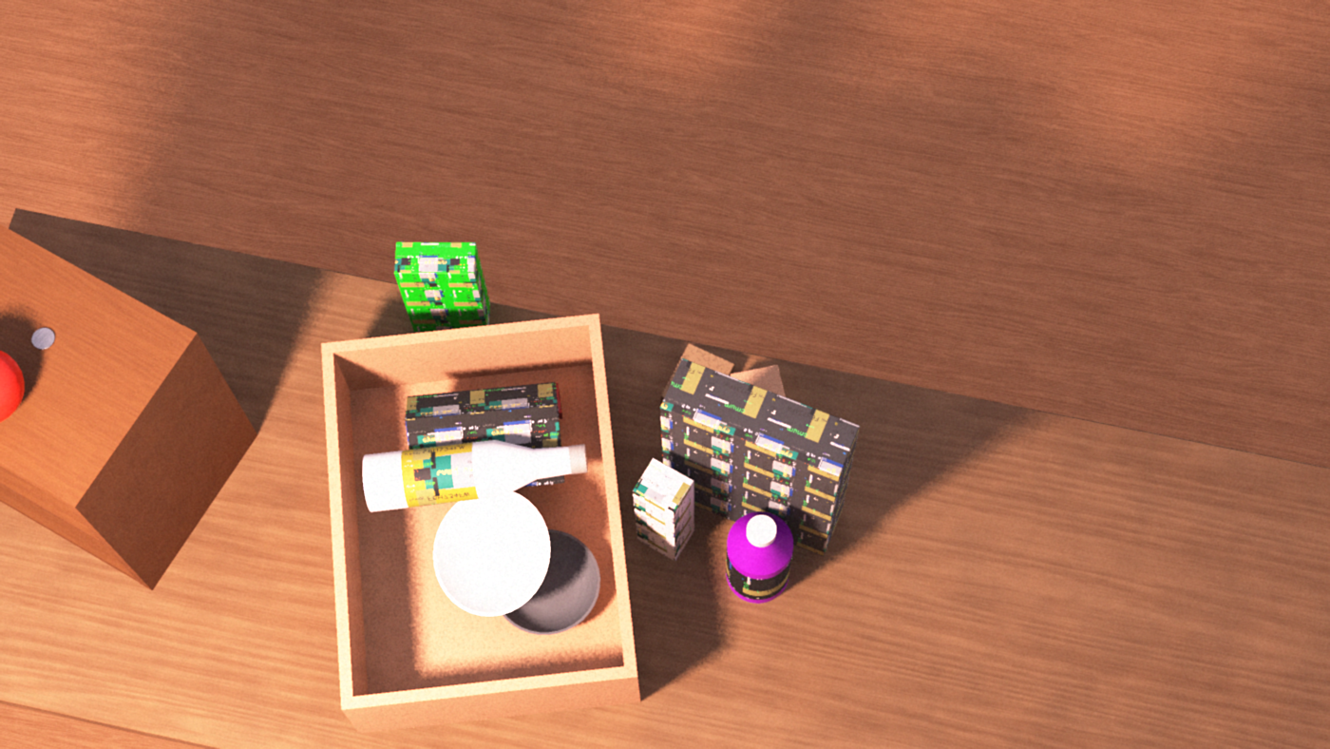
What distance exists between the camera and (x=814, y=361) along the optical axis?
3.208 metres

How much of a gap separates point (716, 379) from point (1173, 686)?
612mm

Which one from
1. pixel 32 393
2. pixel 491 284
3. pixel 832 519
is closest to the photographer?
pixel 32 393

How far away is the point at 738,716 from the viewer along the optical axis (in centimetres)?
224.4

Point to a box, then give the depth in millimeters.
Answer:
[442,285], 2281 millimeters

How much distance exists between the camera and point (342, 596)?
217.4cm

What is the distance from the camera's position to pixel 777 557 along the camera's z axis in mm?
2174

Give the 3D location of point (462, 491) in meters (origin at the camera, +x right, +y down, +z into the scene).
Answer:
(-0.211, 0.122, 2.200)

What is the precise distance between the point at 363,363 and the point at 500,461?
0.220 m

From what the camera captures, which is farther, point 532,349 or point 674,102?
point 674,102

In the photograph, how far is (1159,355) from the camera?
10.507ft

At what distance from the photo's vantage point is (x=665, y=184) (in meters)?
3.318

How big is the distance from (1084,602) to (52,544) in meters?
1.128

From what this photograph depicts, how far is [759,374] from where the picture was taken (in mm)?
2342

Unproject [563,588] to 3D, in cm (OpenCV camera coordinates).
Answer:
(-11.0, 23.2, 228.9)

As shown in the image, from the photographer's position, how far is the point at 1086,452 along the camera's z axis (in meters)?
2.342

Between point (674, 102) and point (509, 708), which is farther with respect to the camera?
point (674, 102)

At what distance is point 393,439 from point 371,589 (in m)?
0.173
